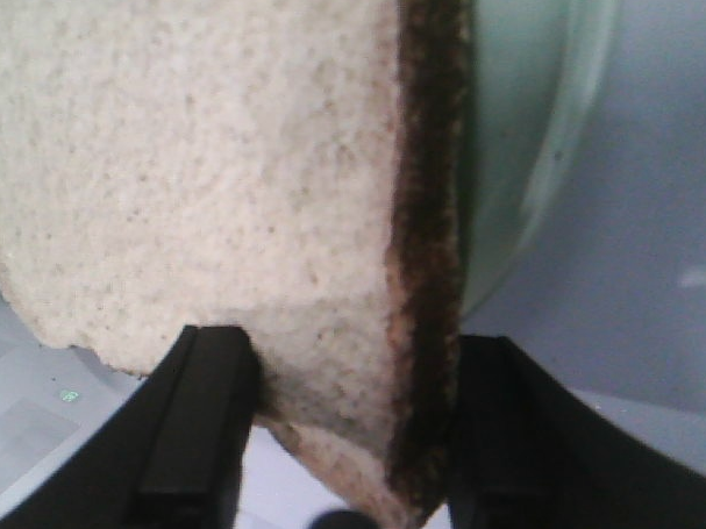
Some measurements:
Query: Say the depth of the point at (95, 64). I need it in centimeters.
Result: 11.9
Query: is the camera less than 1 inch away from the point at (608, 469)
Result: No
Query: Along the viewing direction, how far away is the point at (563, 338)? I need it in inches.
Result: 4.7
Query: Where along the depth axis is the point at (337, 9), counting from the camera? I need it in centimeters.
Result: 8.4
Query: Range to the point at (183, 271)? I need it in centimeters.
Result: 12.0
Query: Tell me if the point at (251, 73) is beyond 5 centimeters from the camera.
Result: Yes
